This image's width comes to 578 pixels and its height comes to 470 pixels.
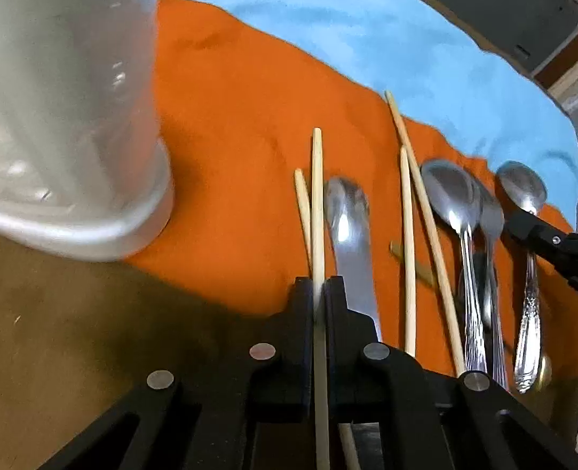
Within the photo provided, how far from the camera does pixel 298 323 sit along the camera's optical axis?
9.5 cm

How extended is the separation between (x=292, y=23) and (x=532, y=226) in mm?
208

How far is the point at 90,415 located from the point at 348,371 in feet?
0.307

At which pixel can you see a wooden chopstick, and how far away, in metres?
[317,185], 0.150 metres

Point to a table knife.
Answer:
(348, 228)

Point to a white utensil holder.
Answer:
(29, 56)

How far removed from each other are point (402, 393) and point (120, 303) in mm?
100

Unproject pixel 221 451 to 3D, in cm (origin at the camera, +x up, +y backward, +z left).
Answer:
(-4.1, -5.1, 1.3)

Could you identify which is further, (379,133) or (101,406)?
(379,133)

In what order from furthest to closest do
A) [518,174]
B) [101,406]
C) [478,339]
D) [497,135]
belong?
1. [497,135]
2. [518,174]
3. [478,339]
4. [101,406]

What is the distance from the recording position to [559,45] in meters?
0.677

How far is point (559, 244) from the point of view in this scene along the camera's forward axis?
5.85 inches

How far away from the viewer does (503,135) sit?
8.70 inches

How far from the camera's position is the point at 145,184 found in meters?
0.098

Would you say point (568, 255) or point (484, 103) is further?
point (484, 103)

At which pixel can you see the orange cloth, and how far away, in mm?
(237, 121), 151 mm

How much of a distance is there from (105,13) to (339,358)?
0.090 metres

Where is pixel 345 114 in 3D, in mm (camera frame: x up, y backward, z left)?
(68, -174, -31)

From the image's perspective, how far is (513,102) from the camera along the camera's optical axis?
0.236m

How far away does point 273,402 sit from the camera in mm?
68

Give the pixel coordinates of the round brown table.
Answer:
[45,350]

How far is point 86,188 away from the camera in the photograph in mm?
74
